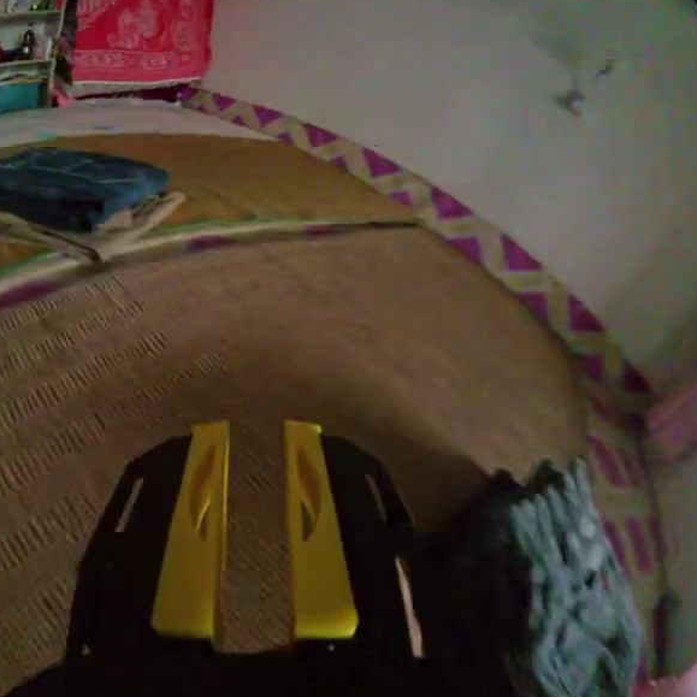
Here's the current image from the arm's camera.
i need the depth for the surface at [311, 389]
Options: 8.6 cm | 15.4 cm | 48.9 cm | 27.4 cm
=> 48.9 cm
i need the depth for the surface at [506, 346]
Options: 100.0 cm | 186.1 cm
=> 100.0 cm
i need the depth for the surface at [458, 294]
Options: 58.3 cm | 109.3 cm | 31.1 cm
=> 109.3 cm
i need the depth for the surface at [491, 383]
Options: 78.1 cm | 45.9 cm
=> 78.1 cm
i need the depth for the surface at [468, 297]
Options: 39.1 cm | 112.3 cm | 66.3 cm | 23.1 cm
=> 112.3 cm
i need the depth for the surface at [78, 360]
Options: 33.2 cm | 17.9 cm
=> 33.2 cm
